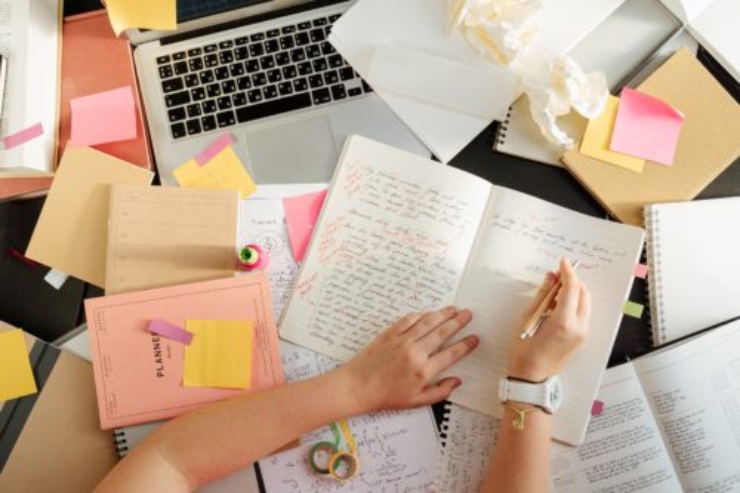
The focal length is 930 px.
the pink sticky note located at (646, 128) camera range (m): 1.08
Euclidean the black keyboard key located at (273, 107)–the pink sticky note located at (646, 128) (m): 0.44
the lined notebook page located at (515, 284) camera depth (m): 1.07
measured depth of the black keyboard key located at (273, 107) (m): 1.10
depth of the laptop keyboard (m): 1.10
